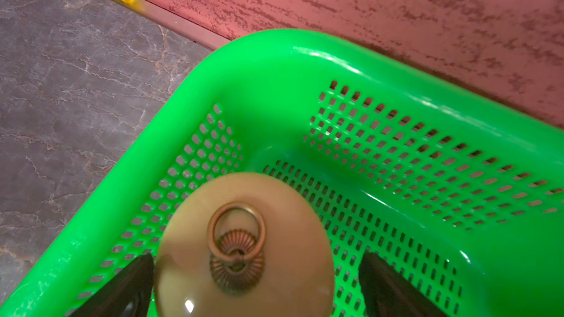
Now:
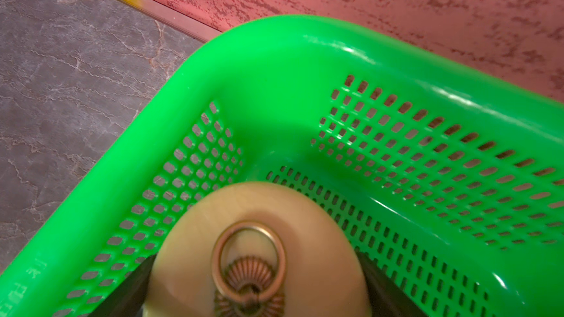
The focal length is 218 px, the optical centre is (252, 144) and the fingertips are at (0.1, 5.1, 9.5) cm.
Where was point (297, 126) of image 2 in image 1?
[290, 124]
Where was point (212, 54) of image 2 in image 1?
[217, 64]
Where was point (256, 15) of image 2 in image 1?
[253, 21]
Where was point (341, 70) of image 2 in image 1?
[327, 76]
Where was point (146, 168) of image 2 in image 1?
[162, 161]
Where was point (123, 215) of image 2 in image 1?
[143, 200]
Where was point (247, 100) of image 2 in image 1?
[247, 102]
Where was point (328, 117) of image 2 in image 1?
[317, 116]
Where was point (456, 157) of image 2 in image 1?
[423, 150]
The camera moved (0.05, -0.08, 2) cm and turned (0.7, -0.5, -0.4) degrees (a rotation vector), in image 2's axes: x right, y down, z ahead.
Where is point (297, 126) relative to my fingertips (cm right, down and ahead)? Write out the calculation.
Match in image 1: (290, 124)
Lens distortion: small
With the camera's turn undone = (290, 124) rotated by (-0.7, 0.5, 0.4) degrees = (292, 127)
Parallax in x = 292 - 297 = -5 px, too small to triangulate
Estimated depth ~ 16.3 cm
Right of the camera = (x - centre x) * depth / focal length = (297 - 252) * 16.3 / 218 = 3.4 cm
Down from the camera = (y - centre y) * depth / focal length = (126 - 144) * 16.3 / 218 = -1.3 cm
Offset = (right, down, depth) - fingertips = (3.4, -1.3, 16.3) - (0.1, 5.1, 9.5) = (3.3, -6.4, 6.8) cm
Between the fingers? no
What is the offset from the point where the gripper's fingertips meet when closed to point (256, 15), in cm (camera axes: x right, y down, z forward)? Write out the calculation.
Match in image 1: (253, 21)
Lens distortion: small
With the camera's turn undone = (253, 21) rotated by (-0.7, 0.5, 0.4) degrees = (256, 24)
Parallax in y = 24 - 15 = 9 px, too small to triangulate
Estimated depth ~ 22.5 cm
Right of the camera ~ 0.4 cm
Down from the camera ~ -12.4 cm
Offset = (right, down, depth) - fingertips = (0.4, -12.4, 22.5) - (0.1, 5.1, 9.5) = (0.3, -17.5, 13.0) cm
Between the fingers? no
